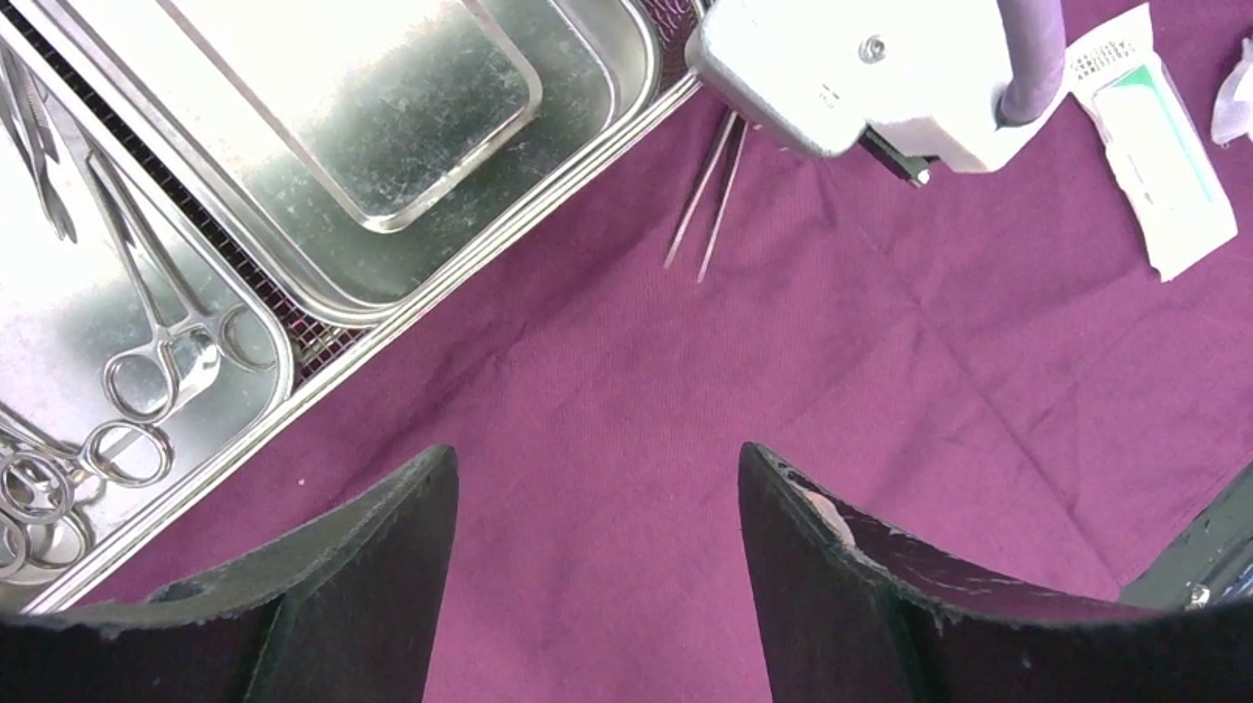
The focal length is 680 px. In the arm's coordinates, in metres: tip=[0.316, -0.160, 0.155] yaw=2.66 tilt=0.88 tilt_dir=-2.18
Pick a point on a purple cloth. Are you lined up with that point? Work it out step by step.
Purple cloth: pixel (934, 335)
Going straight down, the gripper lands at: (548, 414)
Error right in the image ≈ 0.183 m
Error up in the image ≈ 0.035 m
Image right, in the arm's axes = (cos(yaw), sin(yaw)) = (cos(2.66), sin(2.66)) = (-0.886, 0.463)
Image up, in the arm's axes = (-sin(yaw), cos(yaw)) = (-0.463, -0.886)
Move = error right × image right + error up × image up = 0.183 × (-0.886, 0.463) + 0.035 × (-0.463, -0.886) = (-0.178, 0.054) m
Goal = tip + move = (0.316, -0.160) + (-0.178, 0.054) = (0.138, -0.106) m
Distance to move = √((-0.178)² + 0.054²) = 0.186 m
Lined up (within 0.02 m)? 0.186 ≥ 0.02, so no
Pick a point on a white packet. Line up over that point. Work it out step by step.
White packet: pixel (1123, 89)
Going straight down, the gripper lands at: (548, 414)
Error right in the image ≈ 0.280 m
Error up in the image ≈ 0.154 m
Image right, in the arm's axes = (cos(yaw), sin(yaw)) = (cos(2.66), sin(2.66)) = (-0.886, 0.463)
Image up, in the arm's axes = (-sin(yaw), cos(yaw)) = (-0.463, -0.886)
Move = error right × image right + error up × image up = 0.280 × (-0.886, 0.463) + 0.154 × (-0.463, -0.886) = (-0.319, -0.007) m
Goal = tip + move = (0.316, -0.160) + (-0.319, -0.007) = (-0.003, -0.167) m
Distance to move = √((-0.319)² + (-0.007)²) = 0.319 m
Lined up before the move (within 0.02 m)? 0.319 ≥ 0.02, so no
